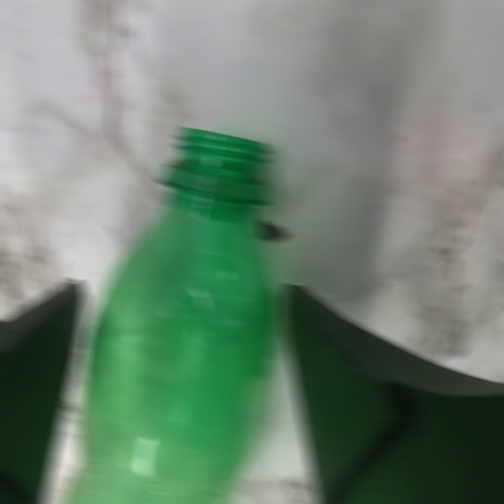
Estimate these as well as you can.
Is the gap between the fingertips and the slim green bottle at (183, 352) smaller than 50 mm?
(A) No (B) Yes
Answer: (B)
